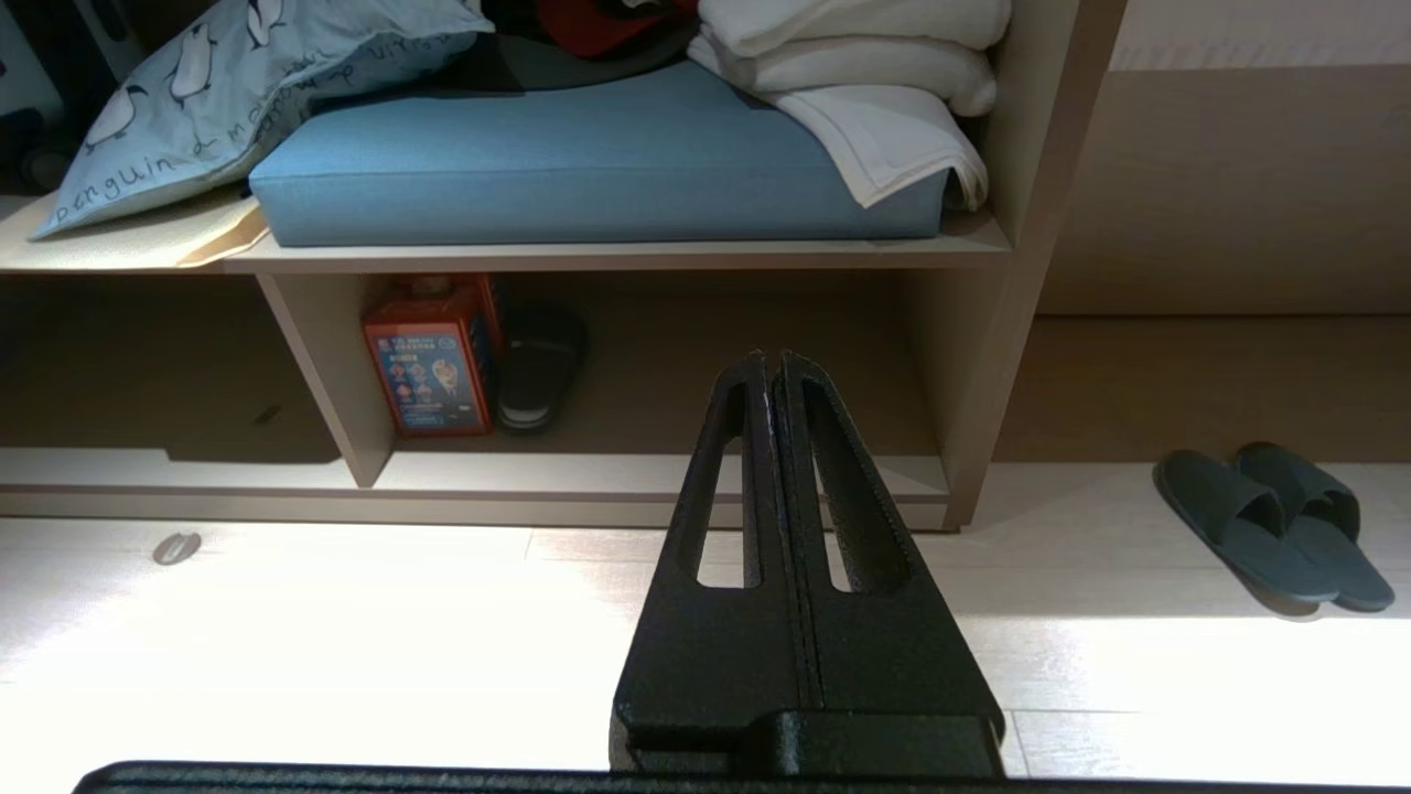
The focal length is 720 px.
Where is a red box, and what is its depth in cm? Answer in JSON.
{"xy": [429, 360], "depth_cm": 97.3}
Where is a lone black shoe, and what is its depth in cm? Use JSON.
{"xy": [541, 371], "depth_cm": 106.5}
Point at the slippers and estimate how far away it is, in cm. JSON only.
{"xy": [1269, 526], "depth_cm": 93.3}
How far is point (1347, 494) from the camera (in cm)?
91.4
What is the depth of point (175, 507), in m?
1.020
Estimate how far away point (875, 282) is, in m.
1.283
